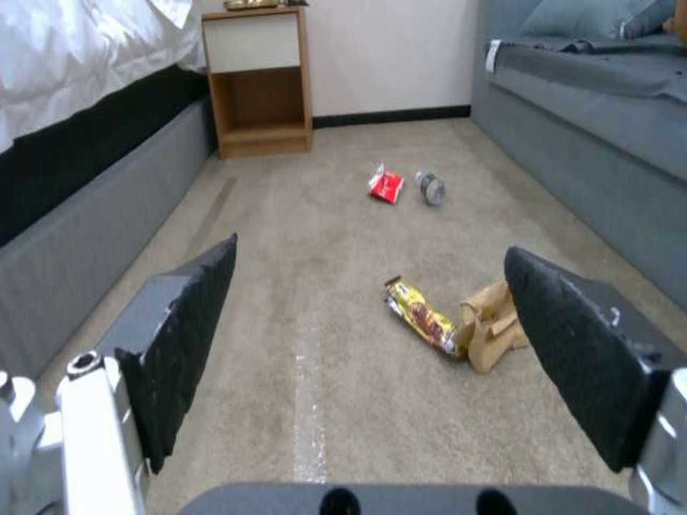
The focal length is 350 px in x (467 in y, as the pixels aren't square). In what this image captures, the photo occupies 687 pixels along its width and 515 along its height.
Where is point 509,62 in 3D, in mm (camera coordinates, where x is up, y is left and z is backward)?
(540, -621, -1279)

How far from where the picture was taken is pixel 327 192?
123.9 centimetres

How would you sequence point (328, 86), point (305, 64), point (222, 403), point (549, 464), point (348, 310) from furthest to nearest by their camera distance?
point (328, 86) → point (305, 64) → point (348, 310) → point (222, 403) → point (549, 464)

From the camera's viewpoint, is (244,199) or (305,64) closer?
(244,199)

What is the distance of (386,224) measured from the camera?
104.4 centimetres

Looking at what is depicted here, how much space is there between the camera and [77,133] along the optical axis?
0.786m

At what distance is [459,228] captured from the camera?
3.292 ft

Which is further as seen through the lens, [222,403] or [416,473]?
[222,403]

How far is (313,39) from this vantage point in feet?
5.550

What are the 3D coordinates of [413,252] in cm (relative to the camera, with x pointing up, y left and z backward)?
(0.8, -18.7, -92.1)

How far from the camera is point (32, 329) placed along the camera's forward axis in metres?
0.621

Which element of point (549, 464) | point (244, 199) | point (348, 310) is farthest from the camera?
point (244, 199)

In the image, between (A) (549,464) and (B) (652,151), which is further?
(B) (652,151)

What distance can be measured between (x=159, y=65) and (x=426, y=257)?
0.924 meters

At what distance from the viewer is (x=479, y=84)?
1.665 metres

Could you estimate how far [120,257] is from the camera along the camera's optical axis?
0.885 metres

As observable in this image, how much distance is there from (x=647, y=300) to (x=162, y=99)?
1441 millimetres

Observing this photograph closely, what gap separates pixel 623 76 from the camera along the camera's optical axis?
0.767m

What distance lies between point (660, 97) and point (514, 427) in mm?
573

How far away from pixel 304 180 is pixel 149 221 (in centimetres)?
54.7

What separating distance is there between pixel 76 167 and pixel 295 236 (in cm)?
53.4

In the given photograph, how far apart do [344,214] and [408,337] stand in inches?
19.08

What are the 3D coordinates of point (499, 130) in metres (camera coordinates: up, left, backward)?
(0.398, -0.662, -1.454)
